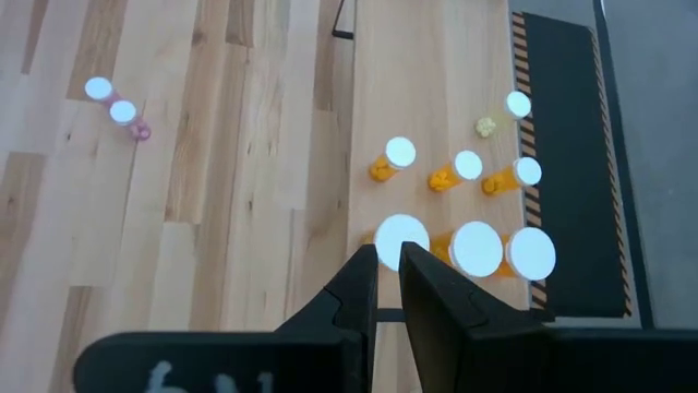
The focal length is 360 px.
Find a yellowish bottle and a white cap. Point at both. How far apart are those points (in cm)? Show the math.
Yellowish bottle: pixel (461, 170), depth ≈ 31.0 cm
White cap: pixel (529, 246), depth ≈ 30.3 cm
Difference in the image plane ≈ 8.6 cm
Depth difference = 31.0 - 30.3 = 0.7 cm
Total distance = √(difference in the image plane² + depth difference²) = √(8.6² + 0.7²) = 8.6 cm
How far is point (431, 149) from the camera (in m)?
0.377
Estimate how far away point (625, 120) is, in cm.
182.8
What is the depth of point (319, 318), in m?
0.062
